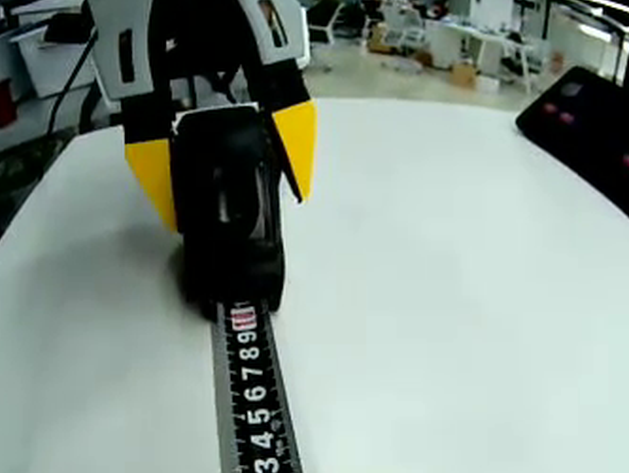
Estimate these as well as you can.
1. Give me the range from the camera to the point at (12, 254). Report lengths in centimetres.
23.6 cm
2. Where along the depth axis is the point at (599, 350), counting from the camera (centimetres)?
17.5 cm
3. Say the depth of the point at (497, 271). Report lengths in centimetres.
22.4 cm
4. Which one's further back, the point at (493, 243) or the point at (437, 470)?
the point at (493, 243)
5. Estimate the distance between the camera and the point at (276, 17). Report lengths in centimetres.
16.6 cm
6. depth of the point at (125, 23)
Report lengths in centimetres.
15.1 cm
